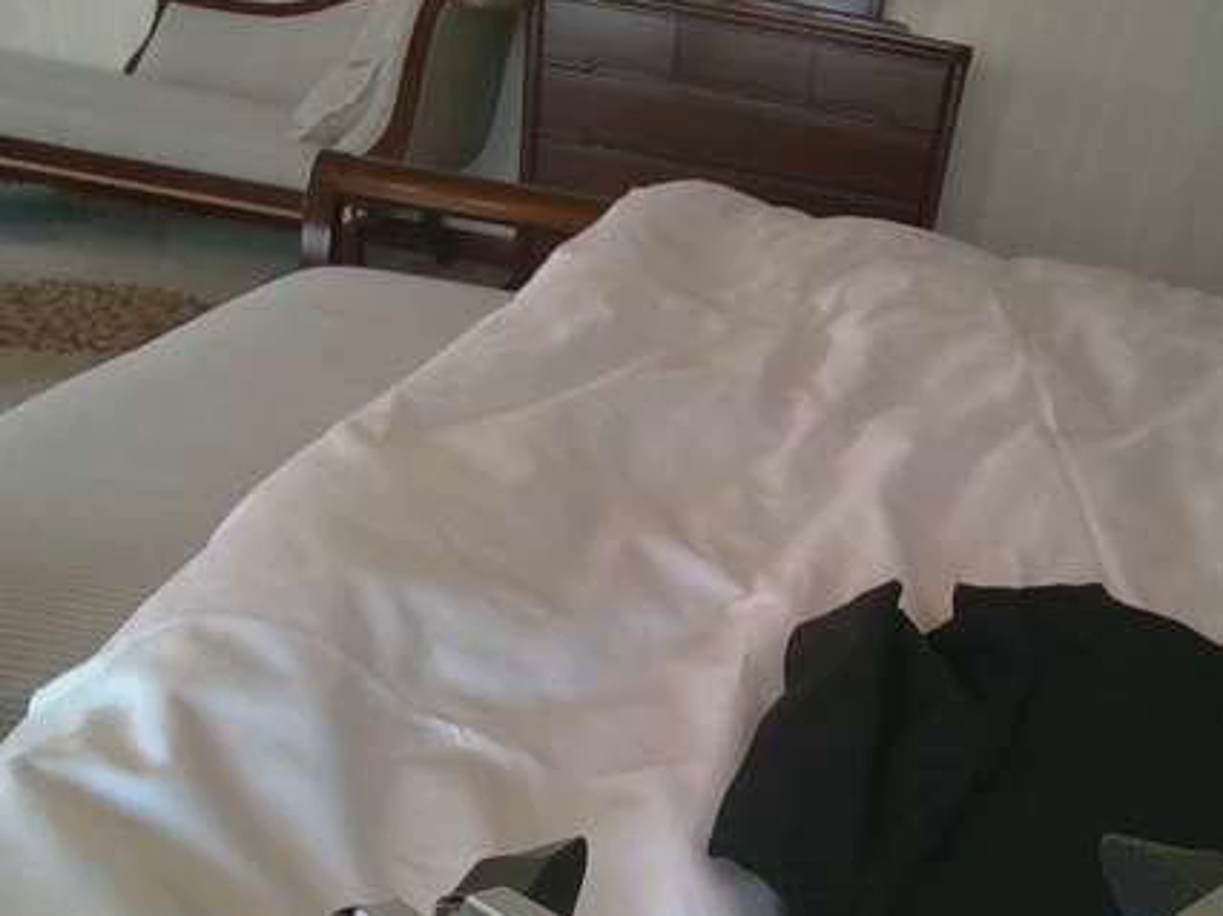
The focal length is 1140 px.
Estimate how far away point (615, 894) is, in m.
0.389
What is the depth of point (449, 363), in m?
0.769
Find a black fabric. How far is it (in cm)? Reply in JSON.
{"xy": [925, 799], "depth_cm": 43.3}
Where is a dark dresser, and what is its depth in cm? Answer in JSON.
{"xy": [655, 81], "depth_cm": 294.2}
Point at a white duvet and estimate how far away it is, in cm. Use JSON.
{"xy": [489, 627], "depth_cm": 48.9}
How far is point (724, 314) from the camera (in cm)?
105.7
